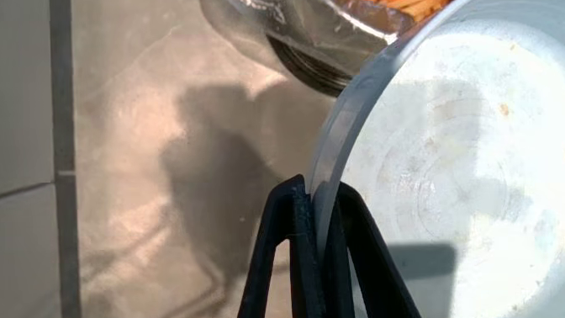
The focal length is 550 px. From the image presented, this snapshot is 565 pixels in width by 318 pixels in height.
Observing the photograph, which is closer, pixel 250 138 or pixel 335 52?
pixel 335 52

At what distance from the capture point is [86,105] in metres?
0.611

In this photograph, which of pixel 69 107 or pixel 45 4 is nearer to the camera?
pixel 45 4

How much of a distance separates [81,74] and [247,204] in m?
0.233

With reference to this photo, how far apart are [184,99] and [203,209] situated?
0.123 m

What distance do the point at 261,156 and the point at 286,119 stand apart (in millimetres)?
50

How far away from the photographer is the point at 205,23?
60.9 cm

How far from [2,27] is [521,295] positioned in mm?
420

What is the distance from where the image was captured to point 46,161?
1.662 feet

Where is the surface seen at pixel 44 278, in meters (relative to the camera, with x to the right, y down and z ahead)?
(-0.225, 0.112, 0.493)

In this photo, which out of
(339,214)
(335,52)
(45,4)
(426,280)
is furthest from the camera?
(45,4)

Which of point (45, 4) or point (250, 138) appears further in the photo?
point (250, 138)

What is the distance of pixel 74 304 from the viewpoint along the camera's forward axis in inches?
24.73

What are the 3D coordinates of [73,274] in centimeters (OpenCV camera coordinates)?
(-25.1, 13.7, 62.7)

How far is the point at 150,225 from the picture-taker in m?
0.619

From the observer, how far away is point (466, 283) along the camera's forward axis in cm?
18.4

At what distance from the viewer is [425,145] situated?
0.171 m

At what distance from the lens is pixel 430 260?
180mm

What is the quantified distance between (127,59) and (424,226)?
50.0cm

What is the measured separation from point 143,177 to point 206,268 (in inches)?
5.01

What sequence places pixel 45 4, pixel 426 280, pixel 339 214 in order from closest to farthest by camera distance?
pixel 339 214 < pixel 426 280 < pixel 45 4

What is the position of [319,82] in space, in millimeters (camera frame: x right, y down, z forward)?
(37, -81, 603)

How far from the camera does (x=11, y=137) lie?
1.444ft
